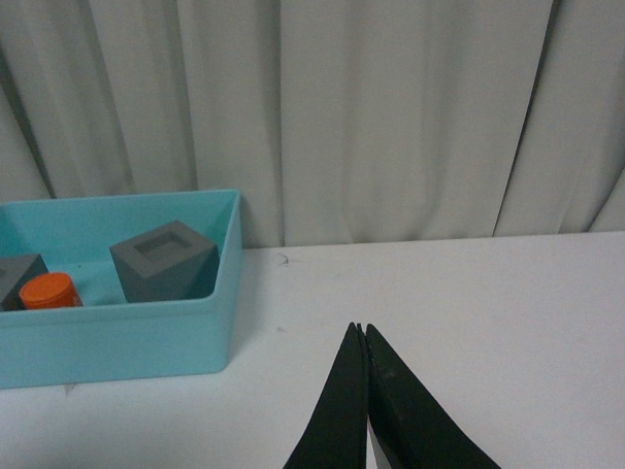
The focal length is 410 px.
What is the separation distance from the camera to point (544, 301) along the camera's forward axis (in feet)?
1.659

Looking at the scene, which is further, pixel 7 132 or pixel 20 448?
pixel 7 132

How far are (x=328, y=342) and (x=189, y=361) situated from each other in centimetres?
14.8

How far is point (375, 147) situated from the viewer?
0.540 meters

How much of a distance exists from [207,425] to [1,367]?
20.5 cm

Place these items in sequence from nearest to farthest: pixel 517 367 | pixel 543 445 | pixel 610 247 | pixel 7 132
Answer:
pixel 543 445 < pixel 517 367 < pixel 7 132 < pixel 610 247

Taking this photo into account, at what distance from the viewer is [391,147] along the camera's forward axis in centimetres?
54.2

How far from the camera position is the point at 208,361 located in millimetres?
403

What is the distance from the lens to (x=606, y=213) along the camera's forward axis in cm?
62.4

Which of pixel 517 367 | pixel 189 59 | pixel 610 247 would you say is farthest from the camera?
pixel 610 247

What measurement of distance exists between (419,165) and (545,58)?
189 millimetres

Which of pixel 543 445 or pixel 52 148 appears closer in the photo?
pixel 543 445

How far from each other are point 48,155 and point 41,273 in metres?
0.173

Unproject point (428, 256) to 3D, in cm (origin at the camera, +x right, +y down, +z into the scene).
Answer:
(16.8, 3.1, 59.4)

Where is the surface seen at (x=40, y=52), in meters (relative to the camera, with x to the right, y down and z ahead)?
(-0.296, -0.199, 0.445)

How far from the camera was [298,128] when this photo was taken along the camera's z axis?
50.9 cm

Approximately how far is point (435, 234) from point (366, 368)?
57.7cm

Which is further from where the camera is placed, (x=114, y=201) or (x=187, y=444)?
(x=114, y=201)

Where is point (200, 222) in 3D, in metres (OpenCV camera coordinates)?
(-0.156, -0.017, 0.572)

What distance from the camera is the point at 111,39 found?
1.470ft

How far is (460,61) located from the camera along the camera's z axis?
47.9 cm

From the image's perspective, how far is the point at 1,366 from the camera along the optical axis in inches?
15.00

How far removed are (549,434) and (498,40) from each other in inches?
16.10
